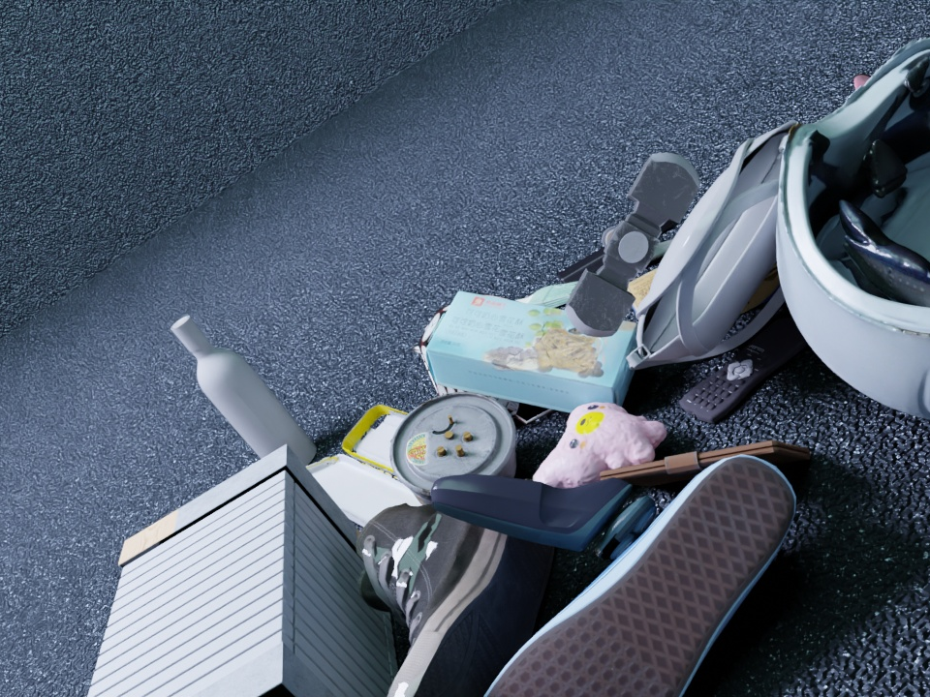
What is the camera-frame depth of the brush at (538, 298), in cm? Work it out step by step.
Edges: (433, 318), (569, 296)
True span parallel to the image plane ~ 15.6 cm
Span in pixels = sqrt((569 - 433)**2 + (318 - 296)**2) = 138 px
Focal length ~ 890 px
Distance from the camera = focal length * true span / span in pixels = 890 * 15.6 / 138 = 100.6 cm
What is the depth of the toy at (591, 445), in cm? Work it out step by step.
Edges: (532, 478), (667, 430)
True span parallel to the image plane ~ 10.9 cm
Span in pixels = sqrt((667 - 532)**2 + (478 - 430)**2) = 143 px
Distance from the camera = focal length * true span / span in pixels = 890 * 10.9 / 143 = 67.8 cm
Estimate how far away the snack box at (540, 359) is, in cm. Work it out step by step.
Edges: (424, 341), (633, 372)
True span parallel to the image plane ~ 18.3 cm
Span in pixels = sqrt((633 - 424)**2 + (372 - 341)**2) = 211 px
Distance from the camera = focal length * true span / span in pixels = 890 * 18.3 / 211 = 77.2 cm
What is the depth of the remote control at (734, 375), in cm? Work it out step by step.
Edges: (691, 416), (796, 326)
True span parallel to the image plane ~ 10.9 cm
Span in pixels = sqrt((796 - 691)**2 + (416 - 326)**2) = 138 px
Distance from the camera = focal length * true span / span in pixels = 890 * 10.9 / 138 = 70.3 cm
